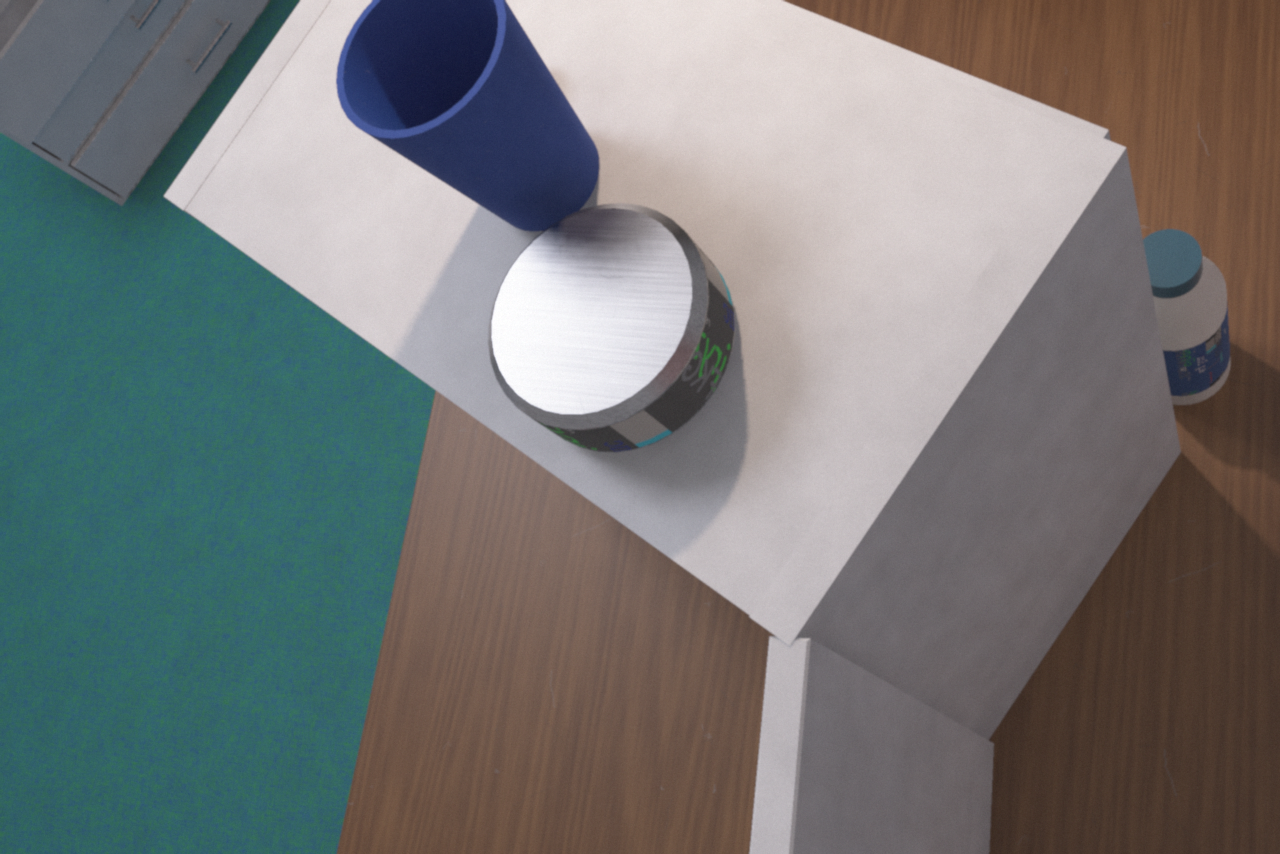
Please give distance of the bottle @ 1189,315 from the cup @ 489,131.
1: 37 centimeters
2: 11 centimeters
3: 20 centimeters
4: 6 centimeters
1
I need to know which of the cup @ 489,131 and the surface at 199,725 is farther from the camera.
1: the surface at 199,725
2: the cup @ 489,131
1
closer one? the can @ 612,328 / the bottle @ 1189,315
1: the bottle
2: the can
2
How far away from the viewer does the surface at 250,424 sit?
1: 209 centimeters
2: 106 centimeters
1
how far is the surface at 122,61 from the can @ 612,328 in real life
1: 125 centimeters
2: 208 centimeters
2
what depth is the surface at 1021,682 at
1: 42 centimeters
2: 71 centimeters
2
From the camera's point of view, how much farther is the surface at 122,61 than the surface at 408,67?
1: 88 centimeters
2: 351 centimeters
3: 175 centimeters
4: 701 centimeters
3
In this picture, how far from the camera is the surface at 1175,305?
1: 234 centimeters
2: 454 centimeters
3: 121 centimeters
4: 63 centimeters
4
